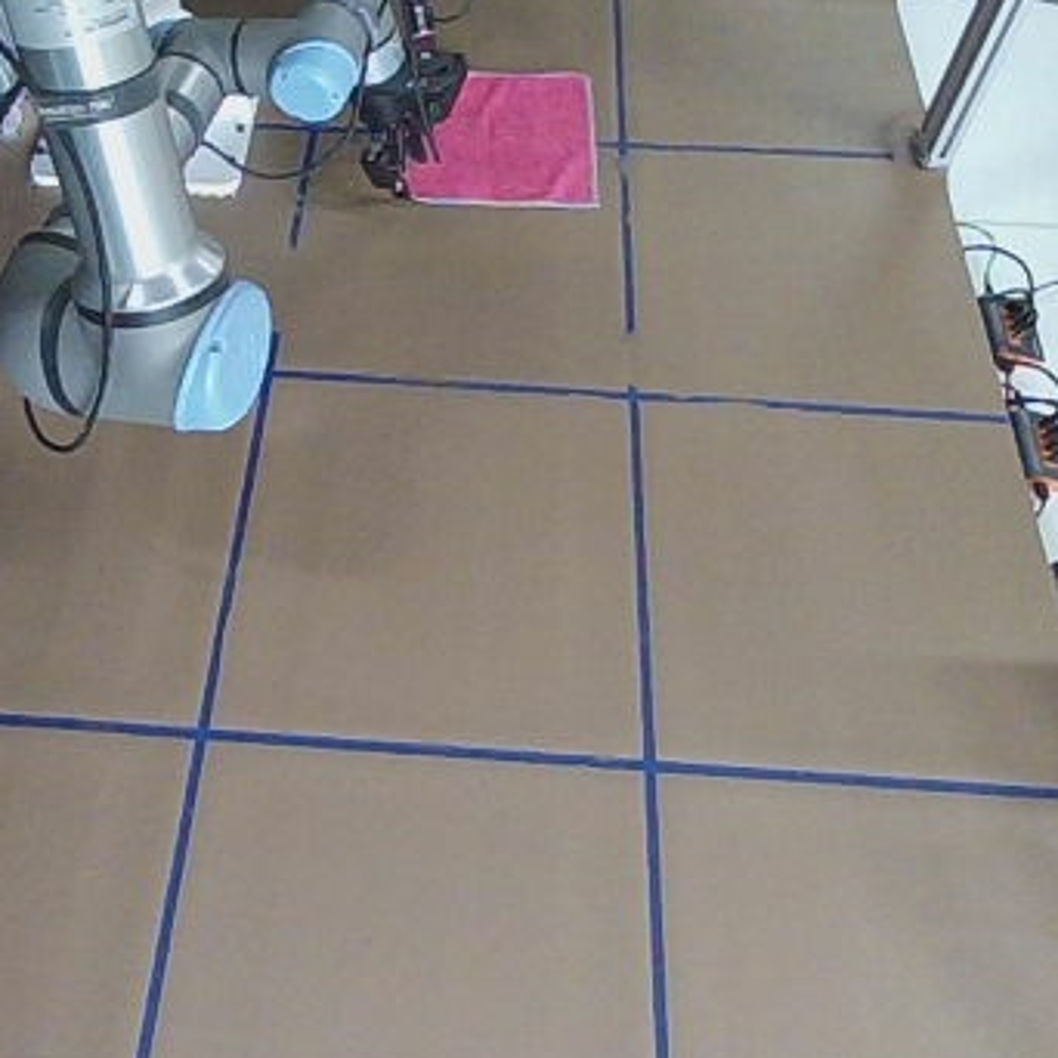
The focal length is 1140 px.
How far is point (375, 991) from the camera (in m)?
0.903
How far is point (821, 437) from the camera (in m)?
1.205
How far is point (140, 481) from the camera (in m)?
1.171
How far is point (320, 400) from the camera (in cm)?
123.0
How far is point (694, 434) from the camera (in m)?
1.211
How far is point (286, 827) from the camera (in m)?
0.976
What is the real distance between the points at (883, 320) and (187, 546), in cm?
81.5
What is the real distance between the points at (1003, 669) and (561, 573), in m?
0.417
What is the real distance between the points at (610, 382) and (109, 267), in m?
0.620
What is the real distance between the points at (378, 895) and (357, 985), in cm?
6.9
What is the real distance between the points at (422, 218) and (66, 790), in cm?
76.0
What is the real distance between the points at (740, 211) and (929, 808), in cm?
72.1
